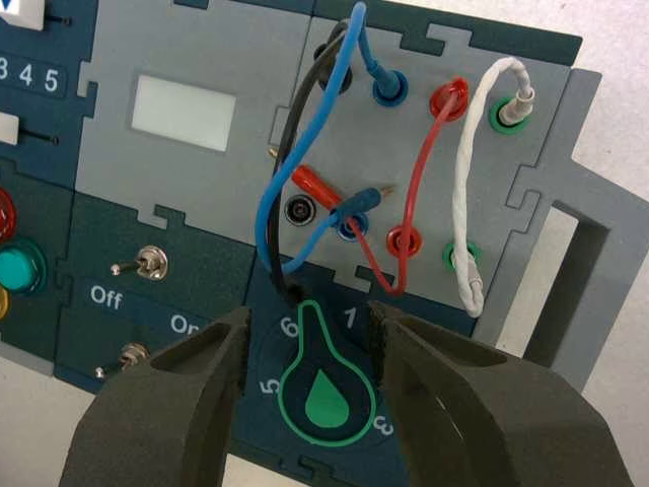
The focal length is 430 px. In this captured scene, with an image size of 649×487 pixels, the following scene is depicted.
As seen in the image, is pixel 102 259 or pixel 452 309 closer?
pixel 452 309

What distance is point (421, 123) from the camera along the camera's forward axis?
0.574 feet

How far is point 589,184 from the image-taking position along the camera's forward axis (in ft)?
0.555

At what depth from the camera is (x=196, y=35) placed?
0.598 ft

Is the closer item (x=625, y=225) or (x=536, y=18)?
(x=625, y=225)

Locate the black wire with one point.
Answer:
[293, 127]

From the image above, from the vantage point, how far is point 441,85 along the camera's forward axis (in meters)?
0.169

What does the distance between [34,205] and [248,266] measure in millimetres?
120

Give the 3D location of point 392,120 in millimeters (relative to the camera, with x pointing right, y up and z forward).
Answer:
(27, 50, 176)

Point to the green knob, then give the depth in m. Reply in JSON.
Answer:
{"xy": [326, 391], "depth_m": 0.179}

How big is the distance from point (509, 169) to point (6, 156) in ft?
0.785

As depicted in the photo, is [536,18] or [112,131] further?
[536,18]

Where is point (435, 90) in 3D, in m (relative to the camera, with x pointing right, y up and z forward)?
(0.042, 0.059, 0.170)

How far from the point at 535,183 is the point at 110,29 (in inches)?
7.64

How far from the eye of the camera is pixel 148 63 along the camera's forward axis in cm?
18.8

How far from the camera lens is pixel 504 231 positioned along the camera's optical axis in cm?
17.7

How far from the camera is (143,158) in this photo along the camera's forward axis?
197 millimetres

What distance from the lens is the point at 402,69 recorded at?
0.564ft

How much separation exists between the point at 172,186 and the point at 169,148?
17 mm
